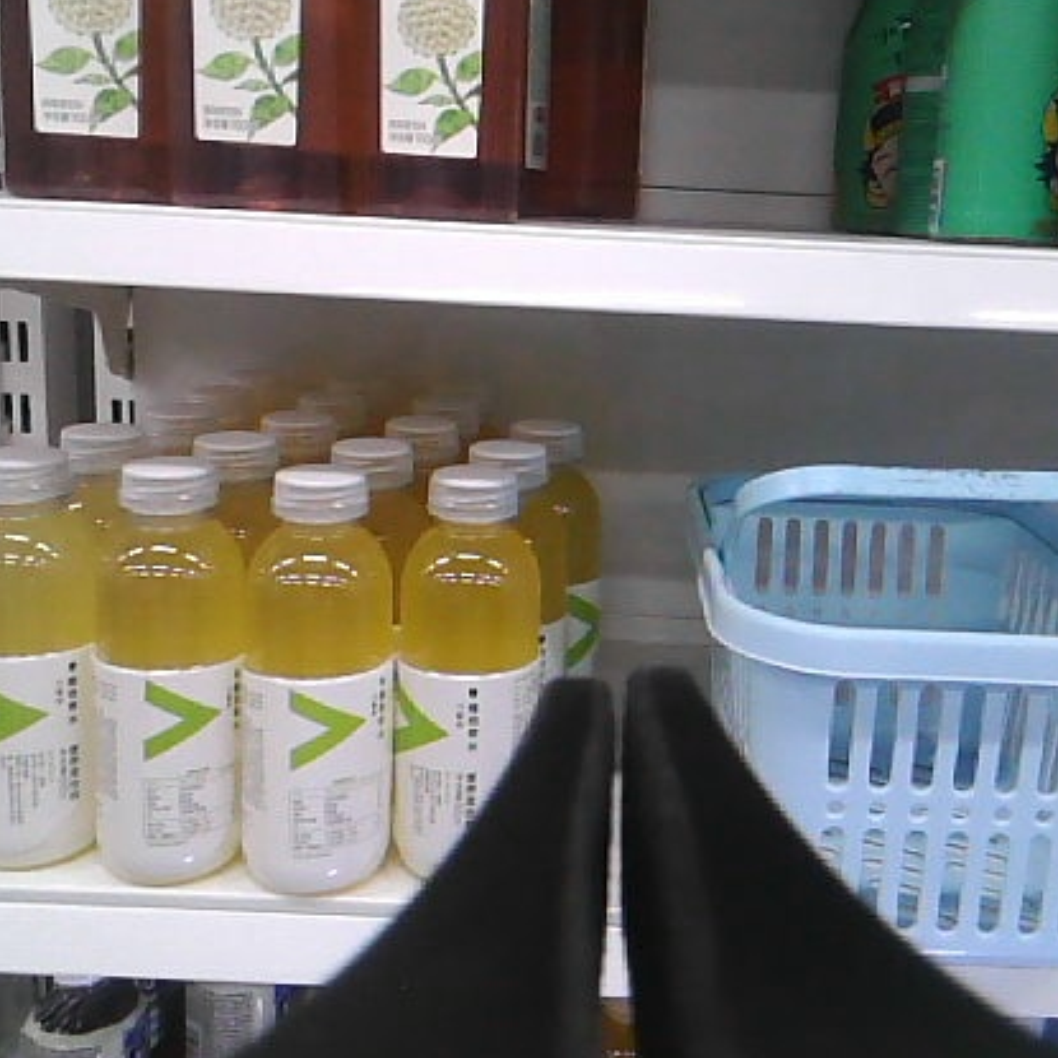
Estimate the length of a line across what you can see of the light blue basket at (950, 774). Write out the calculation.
Real size ≈ 20.1 cm
Edges: (950, 472), (950, 957)
Size in the image = 957 − 472 = 485 px
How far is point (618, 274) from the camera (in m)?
0.484
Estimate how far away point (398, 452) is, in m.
0.599
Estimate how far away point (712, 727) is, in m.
0.102
